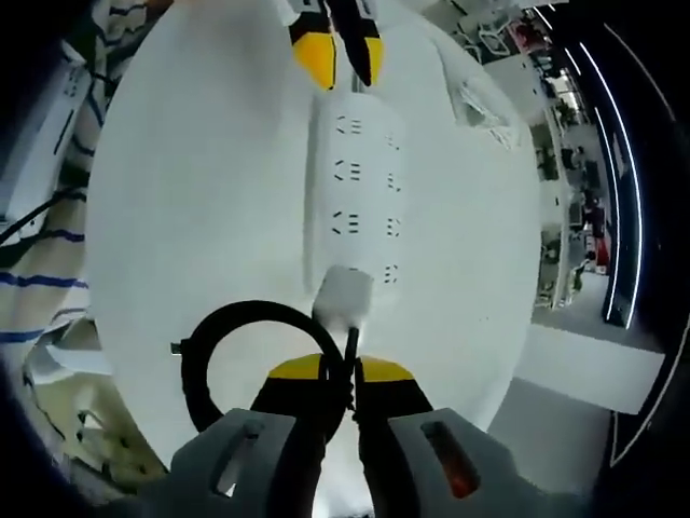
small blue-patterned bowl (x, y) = Not in view
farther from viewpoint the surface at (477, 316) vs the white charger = The surface at (477, 316)
